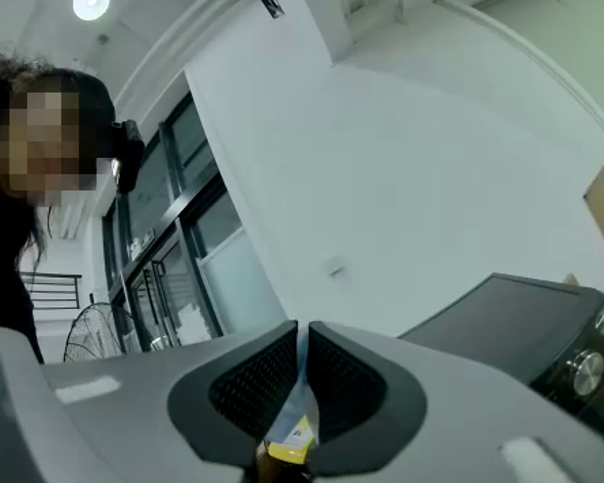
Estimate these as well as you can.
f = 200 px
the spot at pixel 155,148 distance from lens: 2.712 meters
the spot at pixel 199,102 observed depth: 1.725 meters
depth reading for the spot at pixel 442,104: 0.847 meters
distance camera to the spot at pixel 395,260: 0.937 meters
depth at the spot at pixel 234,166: 1.400 meters
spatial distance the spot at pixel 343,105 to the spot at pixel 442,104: 0.585 meters
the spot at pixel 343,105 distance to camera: 1.088 meters
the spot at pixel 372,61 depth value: 1.019 meters
